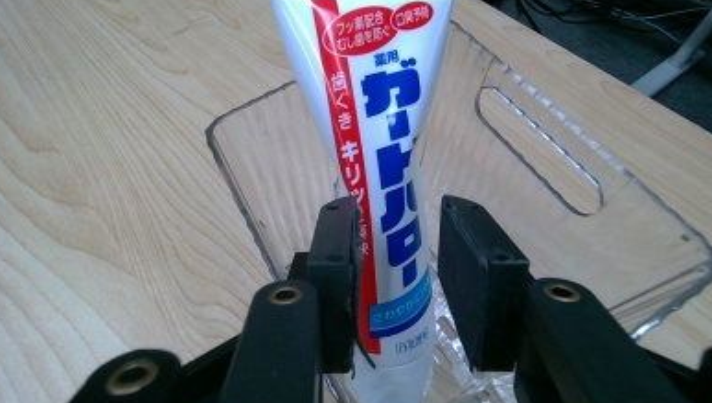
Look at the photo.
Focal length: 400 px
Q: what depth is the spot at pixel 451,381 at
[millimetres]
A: 182 mm.
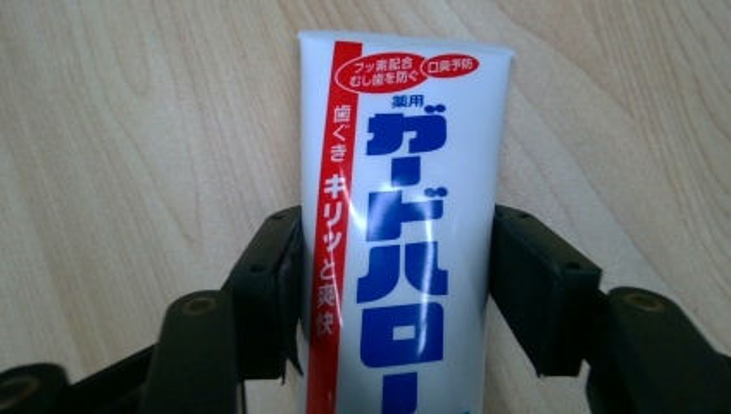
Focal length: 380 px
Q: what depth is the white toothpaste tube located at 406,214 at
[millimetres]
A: 80 mm.
